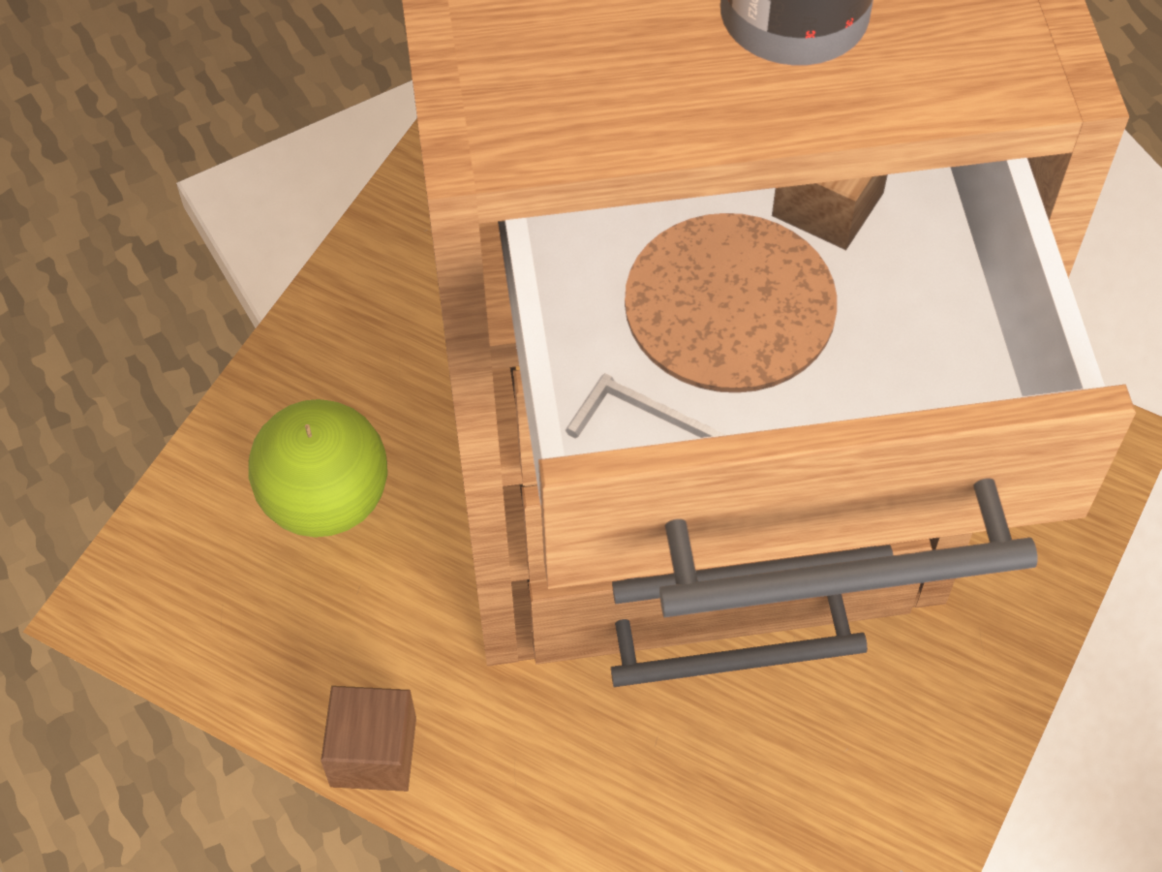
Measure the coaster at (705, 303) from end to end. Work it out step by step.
True span ≈ 8.7 cm
Edge pixels: (625, 303), (837, 303)
Span in the image = 837 - 625 = 212 px
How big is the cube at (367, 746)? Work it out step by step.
True span ≈ 5.5 cm
Edge pixels: (365, 789), (371, 688)
Span in the image = √((371 - 365)² + (789 - 688)²) = 101 px
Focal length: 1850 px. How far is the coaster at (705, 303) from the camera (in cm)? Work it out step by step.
Distance from the camera = focal length · true span / span in the image = 1850 · 8.7 / 212 = 75.9 cm
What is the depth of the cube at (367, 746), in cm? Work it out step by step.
Distance from the camera = focal length · true span / span in the image = 1850 · 5.5 / 101 = 100.7 cm
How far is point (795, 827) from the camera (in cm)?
98.0
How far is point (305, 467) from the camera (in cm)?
101.5
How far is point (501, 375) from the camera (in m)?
0.869
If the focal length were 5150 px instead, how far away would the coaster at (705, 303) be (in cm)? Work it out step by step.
Distance from the camera = focal length · true span / span in the image = 5150 · 8.7 / 212 = 211.3 cm
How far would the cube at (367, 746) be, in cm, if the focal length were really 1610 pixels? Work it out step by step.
Distance from the camera = focal length · true span / span in the image = 1610 · 5.5 / 101 = 87.7 cm
